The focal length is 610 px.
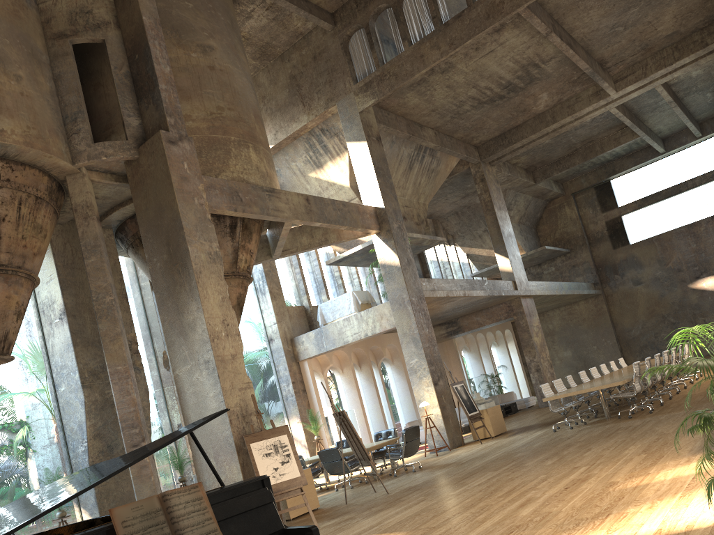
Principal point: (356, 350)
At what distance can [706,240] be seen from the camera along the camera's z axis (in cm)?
2572

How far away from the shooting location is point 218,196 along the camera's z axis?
11396 millimetres

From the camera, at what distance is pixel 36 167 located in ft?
31.0

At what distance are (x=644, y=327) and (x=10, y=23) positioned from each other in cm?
2598

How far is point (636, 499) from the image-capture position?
5779mm

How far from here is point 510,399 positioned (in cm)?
2333

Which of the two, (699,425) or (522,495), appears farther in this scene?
(522,495)

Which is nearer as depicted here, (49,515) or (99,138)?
(99,138)

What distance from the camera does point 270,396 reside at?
59.3 meters

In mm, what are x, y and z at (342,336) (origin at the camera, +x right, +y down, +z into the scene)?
(-416, -374, 16991)

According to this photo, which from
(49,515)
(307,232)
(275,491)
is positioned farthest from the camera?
(49,515)

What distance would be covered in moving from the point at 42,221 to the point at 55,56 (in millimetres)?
2674

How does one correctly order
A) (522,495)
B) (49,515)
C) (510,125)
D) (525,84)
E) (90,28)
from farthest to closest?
1. (49,515)
2. (510,125)
3. (525,84)
4. (90,28)
5. (522,495)

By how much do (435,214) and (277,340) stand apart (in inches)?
457

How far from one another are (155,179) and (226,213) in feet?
6.54

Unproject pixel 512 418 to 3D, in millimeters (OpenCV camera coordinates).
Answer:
(4991, 2191, 19713)

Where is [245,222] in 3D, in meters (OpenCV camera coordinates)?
(-2.35, -2.68, 12.84)

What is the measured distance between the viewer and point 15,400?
39.9 m

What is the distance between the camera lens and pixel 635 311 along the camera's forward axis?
1088 inches

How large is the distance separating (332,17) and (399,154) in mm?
4466

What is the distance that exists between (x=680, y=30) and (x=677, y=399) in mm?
10858

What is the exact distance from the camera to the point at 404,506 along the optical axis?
342 inches

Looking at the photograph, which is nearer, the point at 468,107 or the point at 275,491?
the point at 275,491
